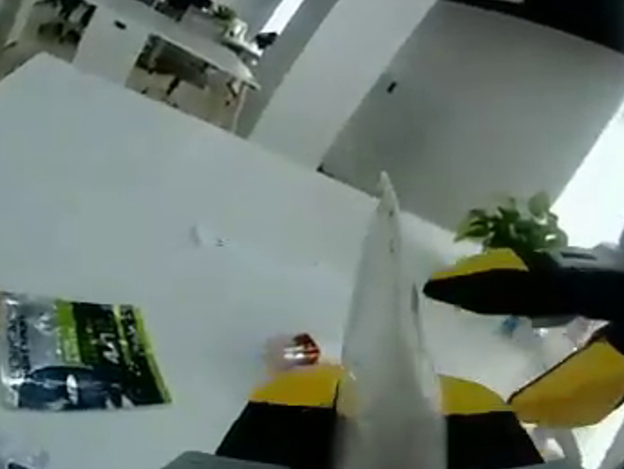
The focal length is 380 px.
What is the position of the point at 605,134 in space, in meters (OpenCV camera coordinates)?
(1.915, -0.634, 1.917)

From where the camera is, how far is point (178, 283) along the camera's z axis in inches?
18.22

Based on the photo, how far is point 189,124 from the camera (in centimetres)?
96.0

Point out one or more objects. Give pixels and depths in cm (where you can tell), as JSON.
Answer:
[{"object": "white tube", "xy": [384, 359]}, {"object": "green-and-black sachet", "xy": [82, 354], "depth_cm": 29.7}, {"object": "potted plant", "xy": [505, 225], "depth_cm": 99.9}, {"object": "white pillar", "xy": [348, 33], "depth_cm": 255.8}]

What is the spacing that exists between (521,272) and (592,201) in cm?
246.1

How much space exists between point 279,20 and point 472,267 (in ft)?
19.66

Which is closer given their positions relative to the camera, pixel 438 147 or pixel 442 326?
pixel 442 326

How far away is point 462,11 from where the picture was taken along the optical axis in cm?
307.0

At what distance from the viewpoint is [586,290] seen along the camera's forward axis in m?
0.15

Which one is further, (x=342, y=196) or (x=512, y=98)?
(x=512, y=98)

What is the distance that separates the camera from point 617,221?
1.79m

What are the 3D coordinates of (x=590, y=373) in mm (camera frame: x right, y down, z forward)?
(87, 49, 94)

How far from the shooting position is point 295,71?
263.2cm

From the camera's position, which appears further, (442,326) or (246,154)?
(246,154)

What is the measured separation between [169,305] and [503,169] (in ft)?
8.53

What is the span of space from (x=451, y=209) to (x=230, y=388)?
2638mm

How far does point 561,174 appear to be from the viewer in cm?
210.7

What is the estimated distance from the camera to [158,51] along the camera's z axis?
2828mm
